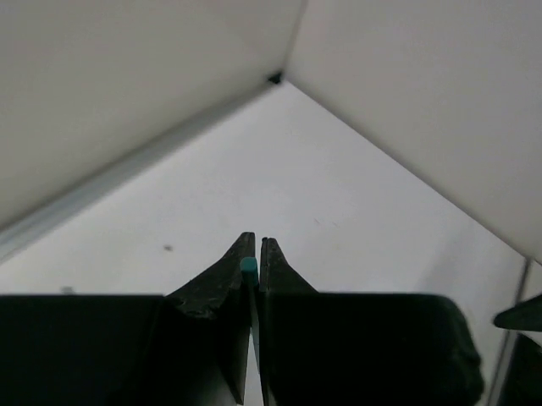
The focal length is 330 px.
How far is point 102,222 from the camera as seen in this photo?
1.754ft

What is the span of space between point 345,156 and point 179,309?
29.32 inches

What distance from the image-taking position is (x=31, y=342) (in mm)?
31

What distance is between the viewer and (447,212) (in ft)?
2.437

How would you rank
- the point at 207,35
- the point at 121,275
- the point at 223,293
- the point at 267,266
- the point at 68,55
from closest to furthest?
the point at 223,293
the point at 267,266
the point at 68,55
the point at 121,275
the point at 207,35

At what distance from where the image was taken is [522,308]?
0.970 feet

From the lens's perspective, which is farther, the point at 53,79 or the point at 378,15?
the point at 378,15

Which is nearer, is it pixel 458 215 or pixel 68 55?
pixel 68 55

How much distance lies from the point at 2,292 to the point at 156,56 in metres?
0.408

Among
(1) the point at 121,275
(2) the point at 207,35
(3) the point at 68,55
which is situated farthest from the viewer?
(2) the point at 207,35

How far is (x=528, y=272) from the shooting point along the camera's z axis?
679mm

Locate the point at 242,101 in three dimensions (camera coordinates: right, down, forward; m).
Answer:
(-0.065, -0.239, 0.763)

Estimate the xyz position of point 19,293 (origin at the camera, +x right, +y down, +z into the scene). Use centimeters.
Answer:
(-34.6, 12.0, 45.3)

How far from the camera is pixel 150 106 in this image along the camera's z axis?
0.601m

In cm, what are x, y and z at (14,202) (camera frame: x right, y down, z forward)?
(-39.3, -0.5, 50.4)

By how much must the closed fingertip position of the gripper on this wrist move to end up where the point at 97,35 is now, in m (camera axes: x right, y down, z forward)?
(-0.216, -0.235, 0.273)

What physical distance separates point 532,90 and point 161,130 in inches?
26.49

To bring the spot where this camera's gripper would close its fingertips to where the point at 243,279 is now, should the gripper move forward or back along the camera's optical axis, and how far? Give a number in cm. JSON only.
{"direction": "back", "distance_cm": 5.3}

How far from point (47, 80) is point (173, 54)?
0.679 ft

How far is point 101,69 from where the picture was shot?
0.463 meters

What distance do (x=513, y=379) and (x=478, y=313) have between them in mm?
113

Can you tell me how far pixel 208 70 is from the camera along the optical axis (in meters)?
0.664

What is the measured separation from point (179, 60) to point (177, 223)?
285 millimetres

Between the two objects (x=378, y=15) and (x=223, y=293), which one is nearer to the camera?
(x=223, y=293)

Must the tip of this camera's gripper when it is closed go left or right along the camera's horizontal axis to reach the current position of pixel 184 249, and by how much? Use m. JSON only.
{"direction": "left", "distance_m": 0.136}

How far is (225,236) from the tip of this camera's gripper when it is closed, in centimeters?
43.4

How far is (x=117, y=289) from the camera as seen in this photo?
0.487 m
